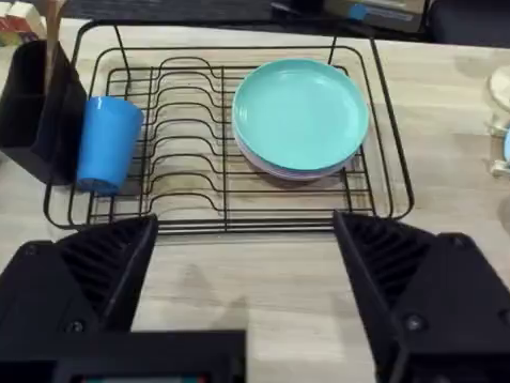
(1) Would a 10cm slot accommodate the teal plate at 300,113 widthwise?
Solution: No.
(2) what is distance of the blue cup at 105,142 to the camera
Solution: 46.3cm.
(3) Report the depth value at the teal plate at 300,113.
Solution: 52.4cm.
